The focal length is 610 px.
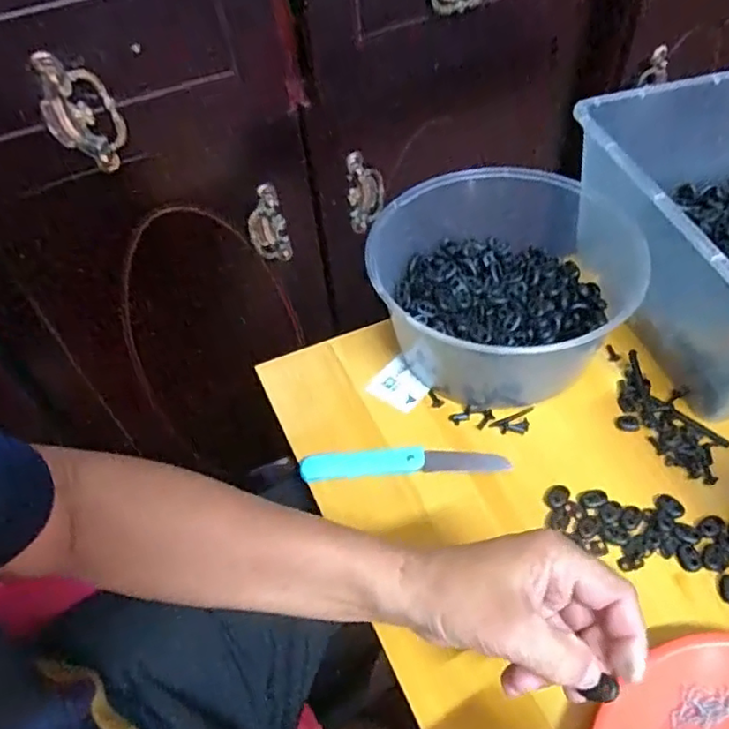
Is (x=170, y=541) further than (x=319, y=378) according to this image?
No

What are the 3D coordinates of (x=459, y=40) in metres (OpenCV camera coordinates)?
(0.092, -0.297, 0.629)

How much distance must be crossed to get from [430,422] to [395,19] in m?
0.359

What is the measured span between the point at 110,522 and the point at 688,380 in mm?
483

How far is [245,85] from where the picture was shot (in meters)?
0.587

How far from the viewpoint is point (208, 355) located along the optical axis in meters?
0.718

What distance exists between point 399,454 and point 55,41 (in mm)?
381

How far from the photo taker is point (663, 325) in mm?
560

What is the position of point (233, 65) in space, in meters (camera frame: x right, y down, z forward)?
(-0.107, -0.243, 0.572)

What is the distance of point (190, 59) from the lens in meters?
0.552

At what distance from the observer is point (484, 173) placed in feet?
1.961

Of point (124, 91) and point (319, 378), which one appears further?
point (319, 378)

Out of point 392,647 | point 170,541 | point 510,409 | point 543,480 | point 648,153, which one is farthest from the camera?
point 648,153

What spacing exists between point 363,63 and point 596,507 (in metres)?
0.451

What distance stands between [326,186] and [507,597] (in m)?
0.512

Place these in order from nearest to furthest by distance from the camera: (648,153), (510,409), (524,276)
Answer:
(510,409) → (524,276) → (648,153)

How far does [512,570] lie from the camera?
0.973ft

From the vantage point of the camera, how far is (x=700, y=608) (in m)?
0.400

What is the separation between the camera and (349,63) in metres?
0.612

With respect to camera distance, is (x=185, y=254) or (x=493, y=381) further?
(x=185, y=254)

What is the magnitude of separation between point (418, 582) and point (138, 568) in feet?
0.558

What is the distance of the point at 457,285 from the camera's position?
1.917 feet

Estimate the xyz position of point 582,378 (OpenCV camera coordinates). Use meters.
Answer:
(0.196, 0.015, 0.541)
